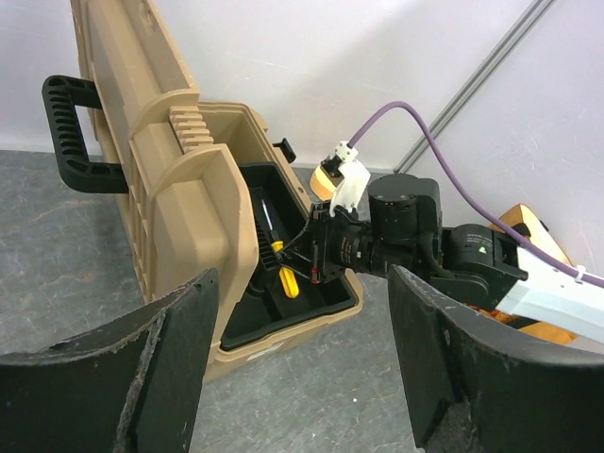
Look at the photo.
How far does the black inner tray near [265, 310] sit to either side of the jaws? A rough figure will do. left by 5cm
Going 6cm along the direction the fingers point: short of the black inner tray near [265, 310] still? yes
